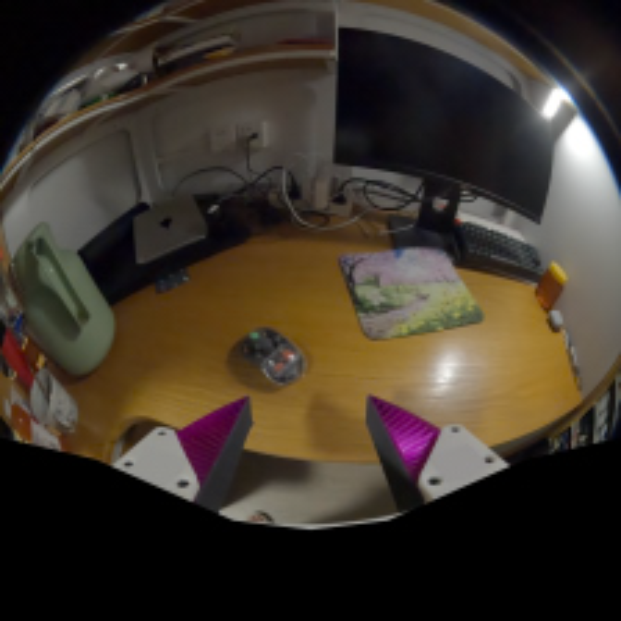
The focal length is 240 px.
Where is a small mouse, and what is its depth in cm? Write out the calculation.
Location: (284, 364)
Opposite edges: (251, 334), (298, 376)
Span in pixels = √((298 − 251)² + (376 − 334)²) = 63 px
True span ≈ 8.6 cm
Distance from the camera = focal length × true span ÷ span in pixels = 240 × 8.6 ÷ 63 = 32.8 cm
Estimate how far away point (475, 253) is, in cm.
46.0
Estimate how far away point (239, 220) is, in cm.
55.1
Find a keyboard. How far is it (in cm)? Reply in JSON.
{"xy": [483, 248], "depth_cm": 46.6}
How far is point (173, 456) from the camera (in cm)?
7.5
